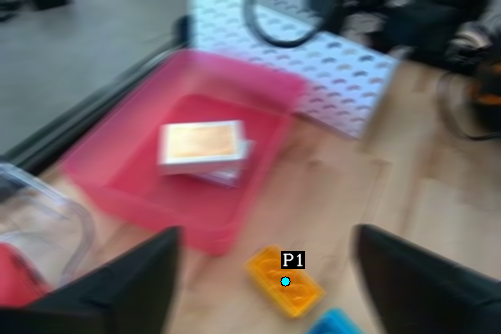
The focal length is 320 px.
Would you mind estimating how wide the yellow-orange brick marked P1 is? Just about 0.038 metres.
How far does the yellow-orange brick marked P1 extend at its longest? I'd put the yellow-orange brick marked P1 at 0.065 metres.
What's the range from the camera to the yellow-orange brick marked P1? Maybe 0.295 metres.
